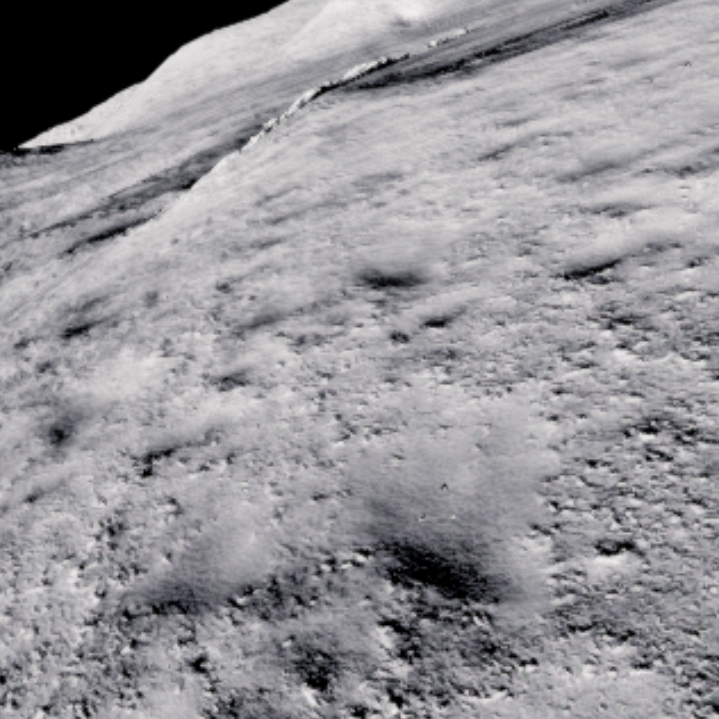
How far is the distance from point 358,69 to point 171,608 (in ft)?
97.1

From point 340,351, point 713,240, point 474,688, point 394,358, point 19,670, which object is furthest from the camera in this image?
point 340,351

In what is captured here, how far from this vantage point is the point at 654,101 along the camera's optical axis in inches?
337

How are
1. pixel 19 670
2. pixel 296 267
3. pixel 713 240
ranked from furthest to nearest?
pixel 296 267
pixel 713 240
pixel 19 670

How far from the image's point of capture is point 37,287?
37.5 metres

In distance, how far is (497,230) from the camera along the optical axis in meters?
7.55

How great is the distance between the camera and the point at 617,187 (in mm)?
7034

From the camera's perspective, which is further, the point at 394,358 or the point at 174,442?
the point at 174,442

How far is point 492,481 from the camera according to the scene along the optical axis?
4.39m

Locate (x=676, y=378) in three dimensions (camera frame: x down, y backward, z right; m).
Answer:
(0.08, -4.38, 1.89)

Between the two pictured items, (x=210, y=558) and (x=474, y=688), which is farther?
(x=210, y=558)

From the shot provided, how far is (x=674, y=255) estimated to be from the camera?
5.58 meters

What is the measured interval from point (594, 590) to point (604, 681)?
0.44m

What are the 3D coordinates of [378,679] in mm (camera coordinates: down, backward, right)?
(1381, -3567, 92)

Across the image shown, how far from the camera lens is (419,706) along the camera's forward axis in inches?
132

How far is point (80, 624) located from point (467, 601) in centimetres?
265

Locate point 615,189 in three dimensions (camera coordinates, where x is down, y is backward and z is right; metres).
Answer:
(-1.71, -7.02, 2.56)

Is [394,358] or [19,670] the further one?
[394,358]

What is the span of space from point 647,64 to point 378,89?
8909 millimetres

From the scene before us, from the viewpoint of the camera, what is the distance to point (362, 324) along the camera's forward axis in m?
7.13

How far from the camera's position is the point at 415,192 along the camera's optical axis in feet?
32.4

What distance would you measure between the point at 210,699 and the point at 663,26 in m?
11.5

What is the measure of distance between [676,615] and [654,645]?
0.16m
